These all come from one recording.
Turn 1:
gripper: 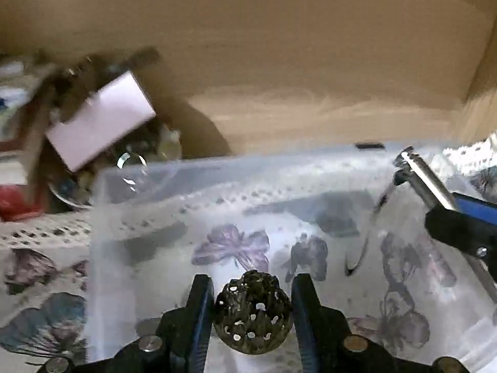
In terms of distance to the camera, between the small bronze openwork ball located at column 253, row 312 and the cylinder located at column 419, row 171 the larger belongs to the cylinder.
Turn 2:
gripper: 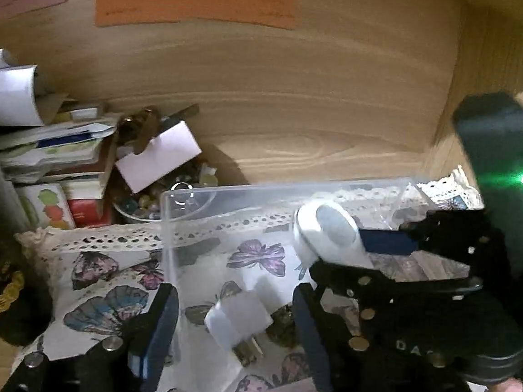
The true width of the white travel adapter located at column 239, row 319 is 4.2 centimetres.
